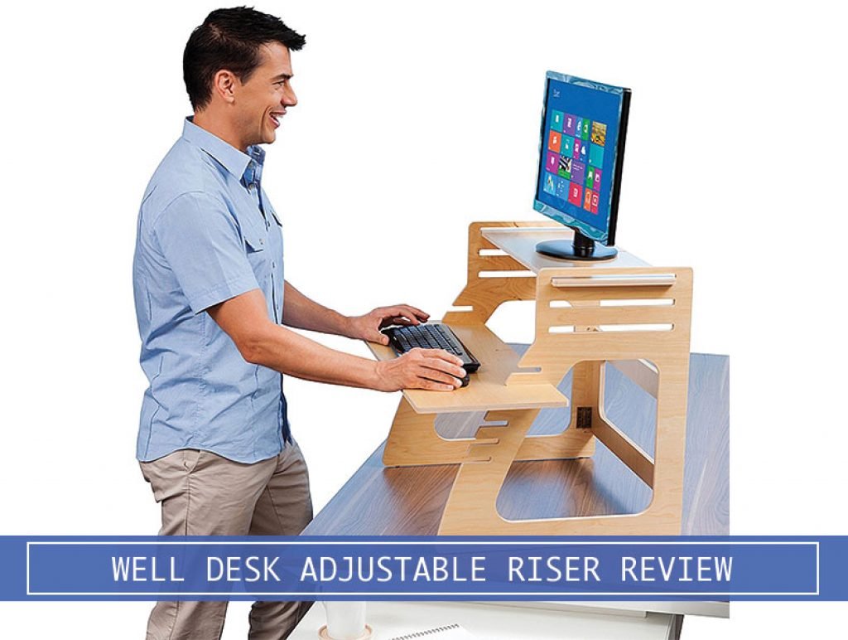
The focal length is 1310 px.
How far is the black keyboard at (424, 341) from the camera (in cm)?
348.8
